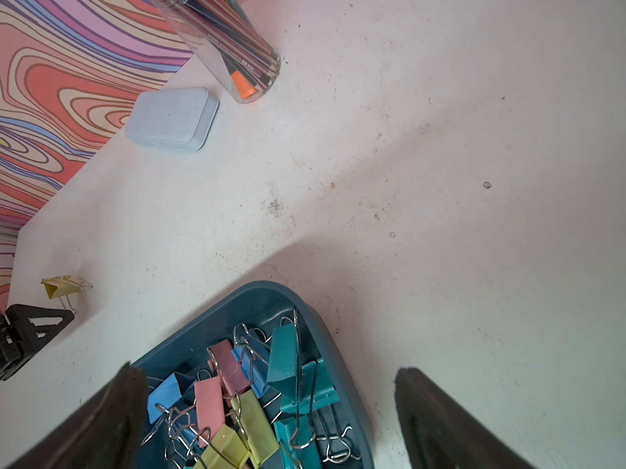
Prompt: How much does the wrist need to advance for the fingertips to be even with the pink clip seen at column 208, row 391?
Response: Roughly 4.2 inches ahead of the tips.

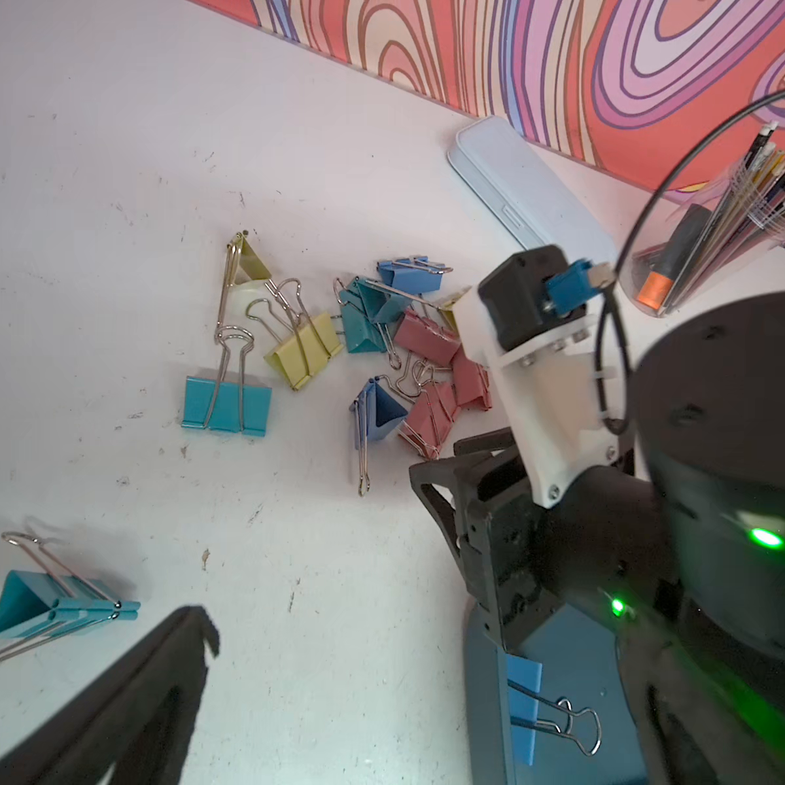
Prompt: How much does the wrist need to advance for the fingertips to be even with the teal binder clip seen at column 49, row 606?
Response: Roughly 2.6 inches ahead of the tips.

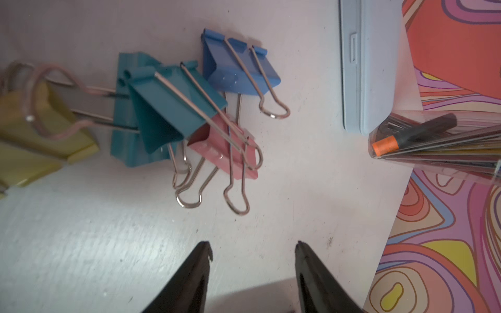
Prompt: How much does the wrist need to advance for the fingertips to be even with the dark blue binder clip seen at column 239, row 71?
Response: Roughly 2.2 inches ahead of the tips.

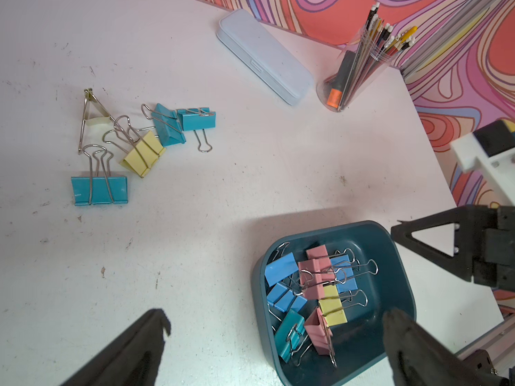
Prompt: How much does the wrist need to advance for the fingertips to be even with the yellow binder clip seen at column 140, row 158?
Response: Roughly 8.8 inches ahead of the tips.

